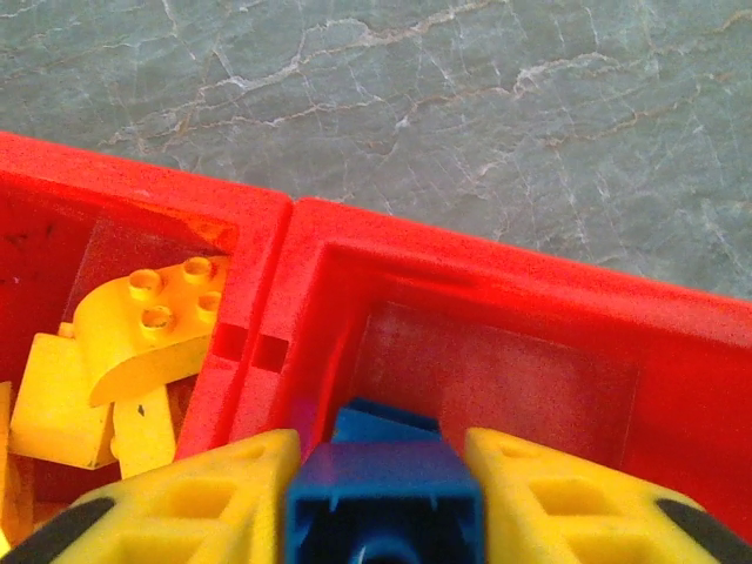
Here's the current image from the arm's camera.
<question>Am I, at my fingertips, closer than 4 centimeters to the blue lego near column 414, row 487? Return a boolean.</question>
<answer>True</answer>
